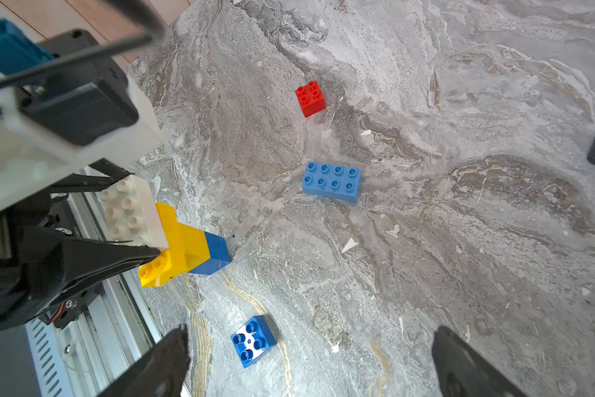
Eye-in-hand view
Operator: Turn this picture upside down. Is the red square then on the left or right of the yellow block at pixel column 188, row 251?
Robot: Left.
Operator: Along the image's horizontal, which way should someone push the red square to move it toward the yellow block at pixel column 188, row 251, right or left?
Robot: Left.
